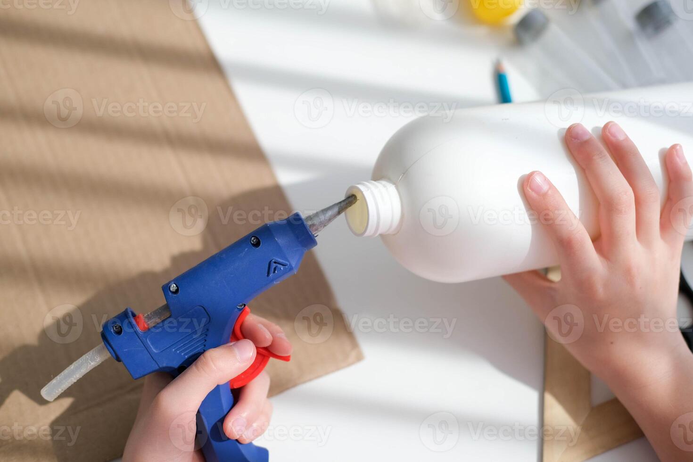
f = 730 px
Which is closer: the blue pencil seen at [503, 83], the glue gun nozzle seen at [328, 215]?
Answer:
The glue gun nozzle sits closer.
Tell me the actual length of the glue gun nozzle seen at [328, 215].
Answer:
Probably 2.6 cm.
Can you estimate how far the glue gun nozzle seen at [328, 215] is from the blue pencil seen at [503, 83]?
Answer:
Somewhere around 18.6 cm.
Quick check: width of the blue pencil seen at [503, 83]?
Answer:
About 0.6 cm, judging by the image.
